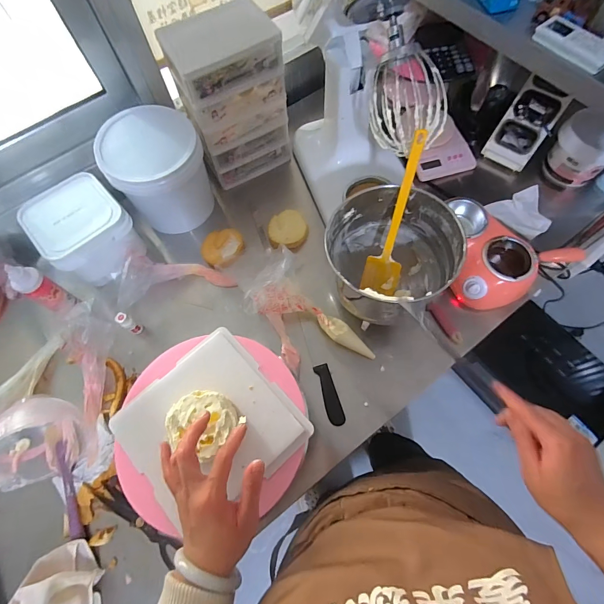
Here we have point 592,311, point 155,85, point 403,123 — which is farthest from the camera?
point 592,311

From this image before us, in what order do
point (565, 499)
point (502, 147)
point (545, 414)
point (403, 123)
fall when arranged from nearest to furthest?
1. point (565, 499)
2. point (545, 414)
3. point (403, 123)
4. point (502, 147)

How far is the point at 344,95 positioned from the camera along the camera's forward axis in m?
0.690

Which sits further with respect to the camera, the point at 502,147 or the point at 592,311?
the point at 592,311

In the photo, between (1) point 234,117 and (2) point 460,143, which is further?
(2) point 460,143

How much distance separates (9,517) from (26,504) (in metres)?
0.031

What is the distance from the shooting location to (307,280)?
2.650ft

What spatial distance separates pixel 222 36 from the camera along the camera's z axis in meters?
0.634

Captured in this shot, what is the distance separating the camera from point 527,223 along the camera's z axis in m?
0.770

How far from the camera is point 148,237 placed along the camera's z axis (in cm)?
85.9

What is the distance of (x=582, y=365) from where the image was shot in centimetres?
118.3

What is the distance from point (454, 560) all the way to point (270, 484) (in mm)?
290

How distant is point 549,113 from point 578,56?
0.254 metres

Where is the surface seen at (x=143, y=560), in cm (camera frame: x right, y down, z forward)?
(-26.5, 43.2, 58.9)

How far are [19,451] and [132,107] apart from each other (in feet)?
2.247

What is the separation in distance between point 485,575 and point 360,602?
9.8cm

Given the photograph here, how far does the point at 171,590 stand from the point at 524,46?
3.145 feet

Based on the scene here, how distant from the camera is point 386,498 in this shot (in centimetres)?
45.0

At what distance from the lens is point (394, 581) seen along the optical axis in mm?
284

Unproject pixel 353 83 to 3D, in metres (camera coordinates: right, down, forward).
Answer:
(0.103, -0.430, 0.685)

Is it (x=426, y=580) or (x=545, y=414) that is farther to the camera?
(x=545, y=414)

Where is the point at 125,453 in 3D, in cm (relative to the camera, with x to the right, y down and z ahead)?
(-26.6, 22.9, 53.2)

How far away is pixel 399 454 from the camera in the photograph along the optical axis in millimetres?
1245
